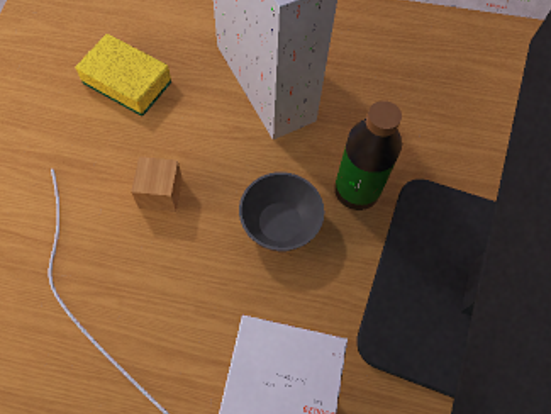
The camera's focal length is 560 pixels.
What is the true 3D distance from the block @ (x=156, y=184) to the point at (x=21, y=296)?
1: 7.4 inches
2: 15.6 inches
1
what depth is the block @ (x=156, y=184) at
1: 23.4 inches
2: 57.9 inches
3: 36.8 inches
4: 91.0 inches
1
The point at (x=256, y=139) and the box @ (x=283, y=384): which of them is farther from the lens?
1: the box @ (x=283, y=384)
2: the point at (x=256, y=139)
2
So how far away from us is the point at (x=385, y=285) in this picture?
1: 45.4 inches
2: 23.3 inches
2
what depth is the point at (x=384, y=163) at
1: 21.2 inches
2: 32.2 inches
1
